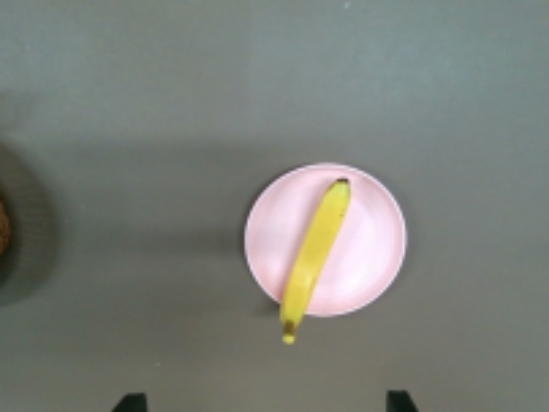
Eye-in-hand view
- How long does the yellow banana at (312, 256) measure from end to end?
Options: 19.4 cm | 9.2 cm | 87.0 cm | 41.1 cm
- 19.4 cm
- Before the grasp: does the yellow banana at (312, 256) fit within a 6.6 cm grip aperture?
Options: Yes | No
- Yes
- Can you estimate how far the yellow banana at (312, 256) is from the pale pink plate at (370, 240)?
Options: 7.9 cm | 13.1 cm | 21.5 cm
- 7.9 cm
